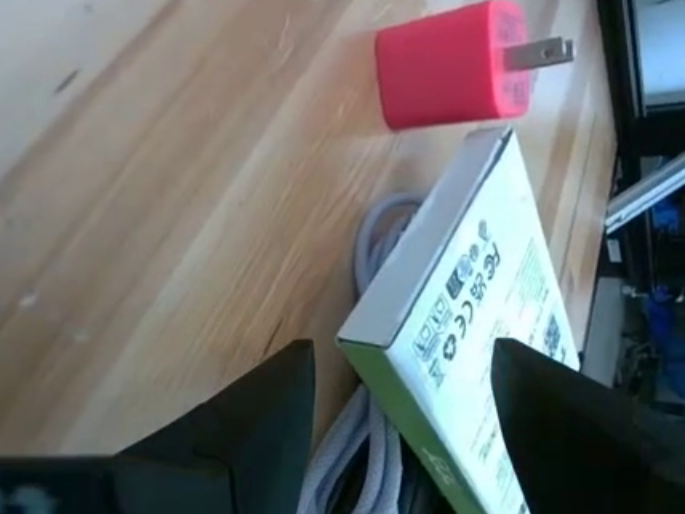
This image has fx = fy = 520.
Q: Before approaching the box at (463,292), how far must I move horizontally and vertically to be lined up, in millimeters?
A: right by 15 millimetres; up by 6 millimetres
Q: How far in the gripper's pointing direction does the box lie beyond the fingertips, in millimeters?
A: approx. 25 millimetres
